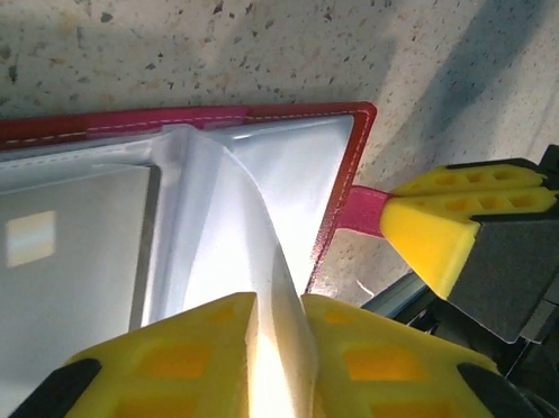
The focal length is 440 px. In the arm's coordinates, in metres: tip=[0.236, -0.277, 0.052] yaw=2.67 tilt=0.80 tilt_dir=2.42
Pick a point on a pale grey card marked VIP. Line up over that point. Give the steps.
Pale grey card marked VIP: at (25, 246)
Going straight down, the gripper lands at: (179, 226)
Gap right in the picture: about -0.033 m
Gap up in the picture: about 0.017 m, ignoring height (the point only appears below the landing spot because of the viewpoint)
Picture right, in the arm's axes = (cos(yaw), sin(yaw)) = (cos(2.67), sin(2.67)) = (-0.891, 0.454)
Picture up, in the arm's axes = (-sin(yaw), cos(yaw)) = (-0.454, -0.891)
Move = gap right * picture right + gap up * picture up = -0.033 * (-0.891, 0.454) + 0.017 * (-0.454, -0.891) = (0.022, -0.030) m
Goal = tip + move = (0.236, -0.277) + (0.022, -0.030) = (0.258, -0.307) m
Distance to move = sqrt(0.022^2 + (-0.030)^2) = 0.037 m
Already lined up (within 0.02 m)? 0.037 >= 0.02, so no
